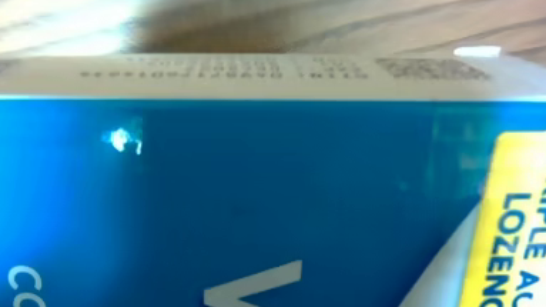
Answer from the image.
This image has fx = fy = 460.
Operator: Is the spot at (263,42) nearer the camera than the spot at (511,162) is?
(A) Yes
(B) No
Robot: (B)
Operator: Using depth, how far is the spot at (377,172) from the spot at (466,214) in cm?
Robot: 1.1 cm.
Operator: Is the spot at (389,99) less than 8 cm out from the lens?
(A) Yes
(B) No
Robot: (A)
